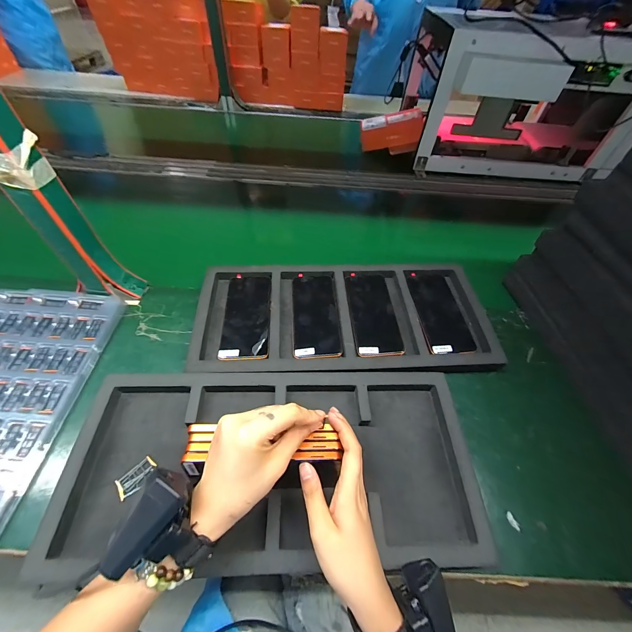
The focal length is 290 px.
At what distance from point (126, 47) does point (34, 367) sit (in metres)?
1.32

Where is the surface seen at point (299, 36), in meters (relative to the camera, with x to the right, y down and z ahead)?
(-0.060, -1.018, 1.067)

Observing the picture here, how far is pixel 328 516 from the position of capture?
28.0cm

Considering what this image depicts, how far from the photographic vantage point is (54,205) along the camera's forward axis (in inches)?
15.32

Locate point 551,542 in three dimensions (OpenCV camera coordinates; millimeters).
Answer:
(275, 264, 342)

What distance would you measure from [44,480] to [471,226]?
136.5 cm

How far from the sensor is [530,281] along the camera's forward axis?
0.56m

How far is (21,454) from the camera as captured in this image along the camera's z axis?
14.23 inches

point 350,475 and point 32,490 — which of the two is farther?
point 32,490

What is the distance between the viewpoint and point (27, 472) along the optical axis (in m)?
0.35

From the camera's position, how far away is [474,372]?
0.48 meters

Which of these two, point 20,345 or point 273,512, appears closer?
point 273,512

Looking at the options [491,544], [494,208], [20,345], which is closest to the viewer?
[491,544]

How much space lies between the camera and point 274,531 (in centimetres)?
31.7

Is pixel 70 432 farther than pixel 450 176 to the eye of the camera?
No

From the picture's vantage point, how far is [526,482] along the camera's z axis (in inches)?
15.09

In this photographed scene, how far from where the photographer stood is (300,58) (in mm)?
1111

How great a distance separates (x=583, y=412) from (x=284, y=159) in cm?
141.6

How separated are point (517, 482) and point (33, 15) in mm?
2487

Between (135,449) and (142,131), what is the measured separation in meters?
1.72

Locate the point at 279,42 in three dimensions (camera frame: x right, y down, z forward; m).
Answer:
(-0.133, -1.008, 1.080)

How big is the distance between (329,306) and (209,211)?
1518 millimetres

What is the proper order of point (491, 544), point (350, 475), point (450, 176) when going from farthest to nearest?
point (450, 176) → point (491, 544) → point (350, 475)
